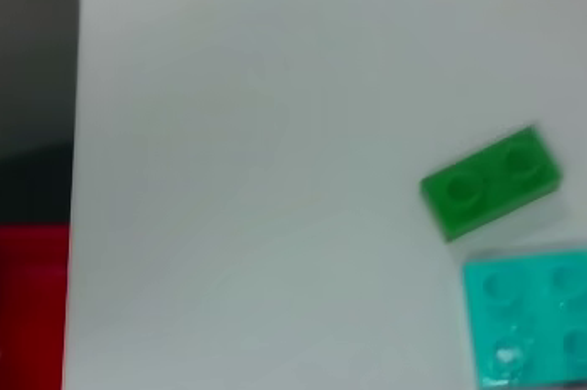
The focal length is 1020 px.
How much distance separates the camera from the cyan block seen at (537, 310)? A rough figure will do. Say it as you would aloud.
Twenty-four centimetres.
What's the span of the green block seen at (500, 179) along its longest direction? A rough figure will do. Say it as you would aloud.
Three centimetres.
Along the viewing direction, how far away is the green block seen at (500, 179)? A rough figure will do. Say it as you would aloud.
Twenty-five centimetres.
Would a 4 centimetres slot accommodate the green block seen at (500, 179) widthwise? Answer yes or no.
Yes.
